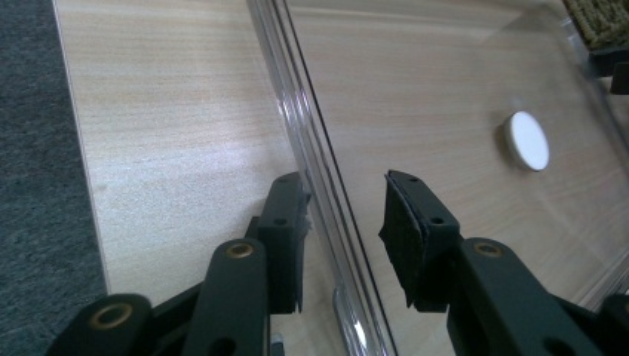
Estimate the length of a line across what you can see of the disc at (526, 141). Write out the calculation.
Physical span ≈ 3.4 cm
Endpoints: (513, 115), (541, 169)
Span in the image = √((541 − 513)² + (169 − 115)²) = 61 px
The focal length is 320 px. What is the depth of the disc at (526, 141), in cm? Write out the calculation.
Distance from the camera = focal length × physical span / span in the image = 320 × 3.4 / 61 = 17.8 cm
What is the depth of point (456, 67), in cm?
18.4
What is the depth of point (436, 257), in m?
0.073
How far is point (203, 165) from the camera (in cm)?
10.0
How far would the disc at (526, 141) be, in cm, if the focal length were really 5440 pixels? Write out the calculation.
Distance from the camera = focal length × physical span / span in the image = 5440 × 3.4 / 61 = 303.2 cm
